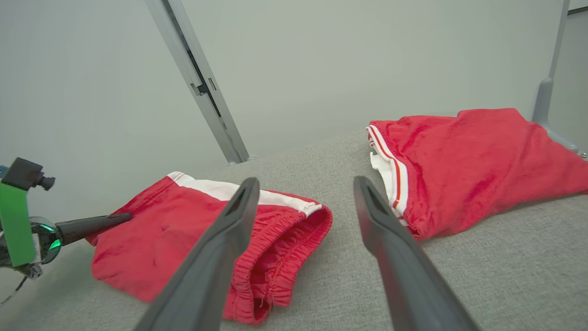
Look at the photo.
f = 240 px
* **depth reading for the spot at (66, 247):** 37.3 cm.
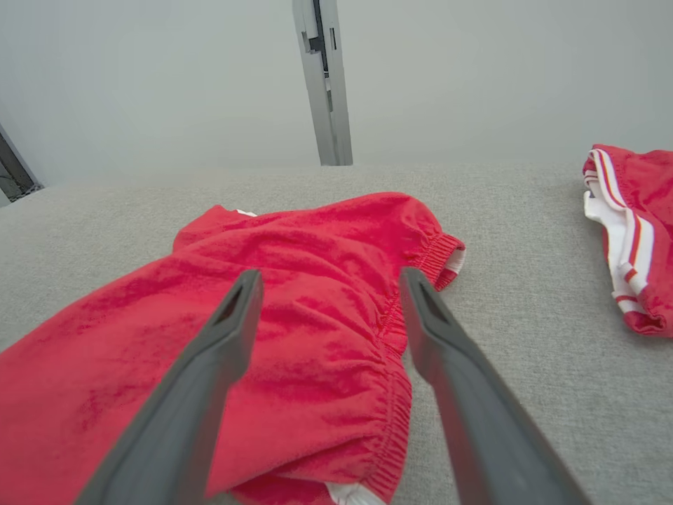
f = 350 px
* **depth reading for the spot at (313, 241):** 24.2 cm.
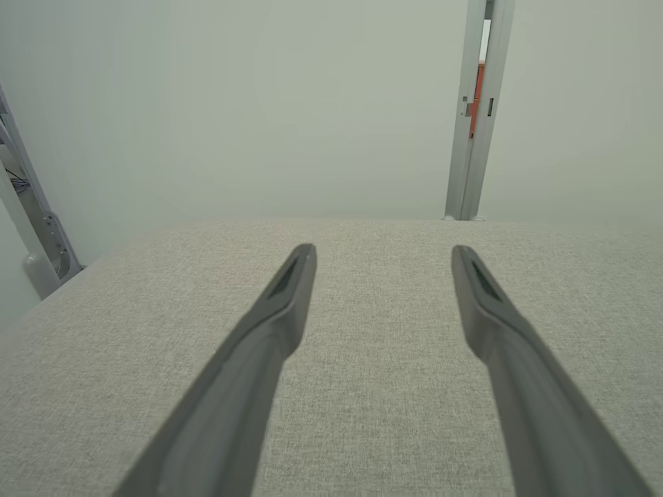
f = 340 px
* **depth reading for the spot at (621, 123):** 60.8 cm.
